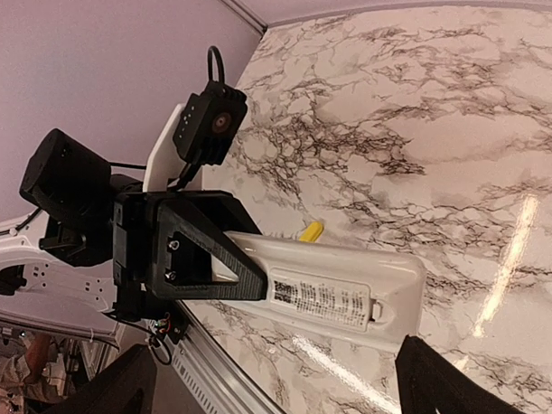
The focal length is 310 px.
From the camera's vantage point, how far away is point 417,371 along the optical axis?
8.0 centimetres

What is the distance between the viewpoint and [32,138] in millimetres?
536

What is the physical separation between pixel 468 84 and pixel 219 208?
380 mm

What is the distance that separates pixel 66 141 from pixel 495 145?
17.54 inches

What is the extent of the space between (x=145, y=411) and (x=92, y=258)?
0.804ft

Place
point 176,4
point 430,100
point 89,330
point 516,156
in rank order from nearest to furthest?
point 516,156 < point 430,100 < point 176,4 < point 89,330

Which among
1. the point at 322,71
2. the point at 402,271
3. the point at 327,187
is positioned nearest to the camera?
the point at 402,271

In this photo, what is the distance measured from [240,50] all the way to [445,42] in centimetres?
59.6

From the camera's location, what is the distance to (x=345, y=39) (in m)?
0.547

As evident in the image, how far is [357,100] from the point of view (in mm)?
484

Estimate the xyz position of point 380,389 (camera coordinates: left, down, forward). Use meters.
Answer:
(-0.126, 0.218, 0.316)

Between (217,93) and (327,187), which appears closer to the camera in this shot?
(217,93)

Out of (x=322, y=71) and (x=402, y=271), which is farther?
(x=322, y=71)

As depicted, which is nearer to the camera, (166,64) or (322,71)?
(322,71)

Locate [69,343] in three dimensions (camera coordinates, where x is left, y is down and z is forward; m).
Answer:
(0.908, 0.602, 1.073)

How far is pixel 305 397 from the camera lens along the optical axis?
0.374 metres

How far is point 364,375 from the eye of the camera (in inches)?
13.23

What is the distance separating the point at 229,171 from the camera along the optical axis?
655 millimetres

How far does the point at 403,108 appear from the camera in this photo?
42.0 cm

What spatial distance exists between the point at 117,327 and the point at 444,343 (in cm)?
83.5

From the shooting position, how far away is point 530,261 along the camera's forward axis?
0.253 metres

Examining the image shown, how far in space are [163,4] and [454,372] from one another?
86.8 cm

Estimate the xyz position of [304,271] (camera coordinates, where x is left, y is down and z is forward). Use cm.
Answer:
(-1.4, 3.2, 15.3)
